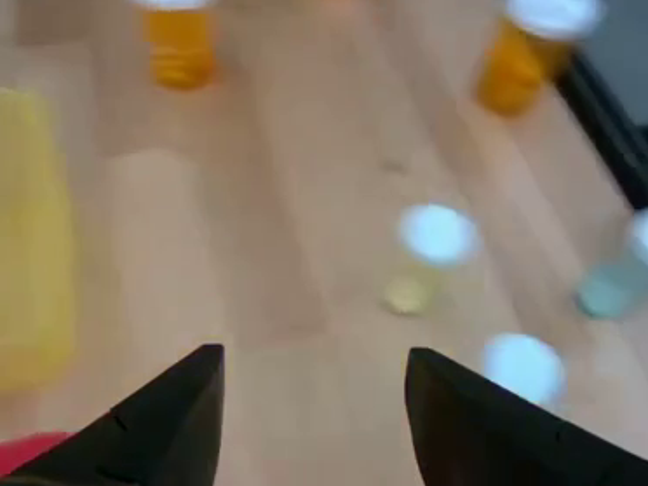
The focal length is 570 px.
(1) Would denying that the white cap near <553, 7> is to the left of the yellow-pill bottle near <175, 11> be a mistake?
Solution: no
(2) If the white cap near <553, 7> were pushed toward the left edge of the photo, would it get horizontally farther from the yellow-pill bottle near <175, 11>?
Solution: no
